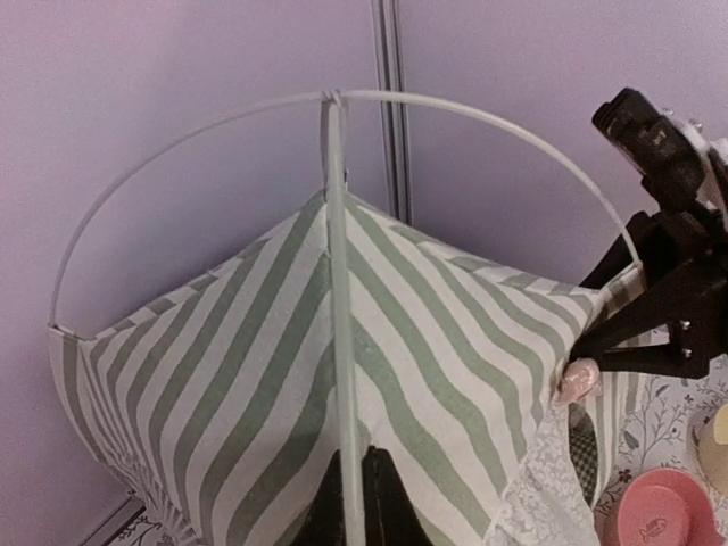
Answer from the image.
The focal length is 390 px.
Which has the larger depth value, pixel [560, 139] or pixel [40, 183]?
pixel [560, 139]
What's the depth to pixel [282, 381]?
11 centimetres
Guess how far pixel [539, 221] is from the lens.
58 centimetres
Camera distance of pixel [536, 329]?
15 centimetres
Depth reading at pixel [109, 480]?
34 centimetres
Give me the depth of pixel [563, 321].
16 centimetres
